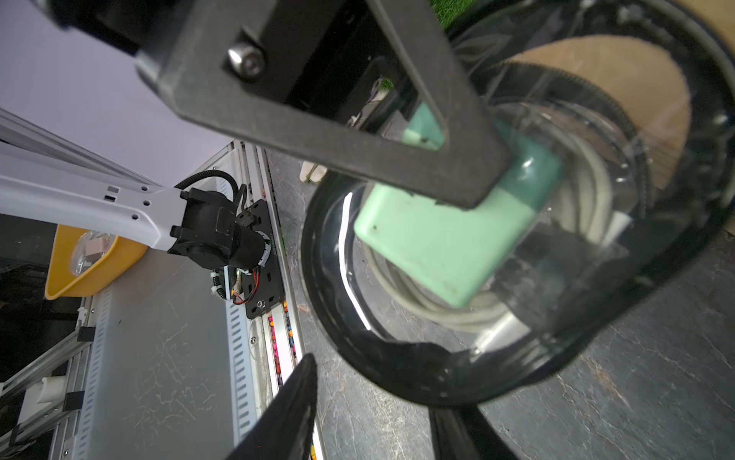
**What left-right and up-down translation of the end effector aligns it with the mint-green charger block at (437, 246), leaving depth alone? Measure in meters.**
Right: 0.018 m, then up: 0.052 m

